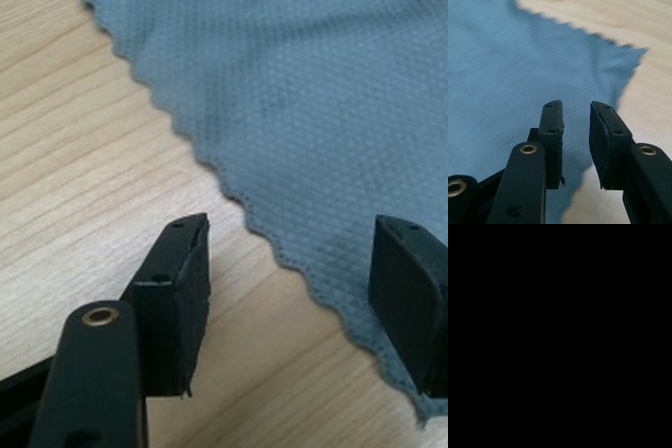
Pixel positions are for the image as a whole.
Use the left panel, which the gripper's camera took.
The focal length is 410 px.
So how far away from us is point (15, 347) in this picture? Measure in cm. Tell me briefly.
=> From where the picture was taken, point (15, 347) is about 10.8 centimeters away.
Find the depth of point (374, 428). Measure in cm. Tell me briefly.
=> Looking through the camera, point (374, 428) is about 9.5 centimeters away.
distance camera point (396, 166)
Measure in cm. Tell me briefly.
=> The camera sees point (396, 166) at a depth of 12.2 centimeters.
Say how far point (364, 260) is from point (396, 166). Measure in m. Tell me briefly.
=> Point (364, 260) and point (396, 166) are 0.033 meters apart.
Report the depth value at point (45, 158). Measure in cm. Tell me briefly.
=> In this image, the depth of point (45, 158) is roughly 13.0 centimeters.
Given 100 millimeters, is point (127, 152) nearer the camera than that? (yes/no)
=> No
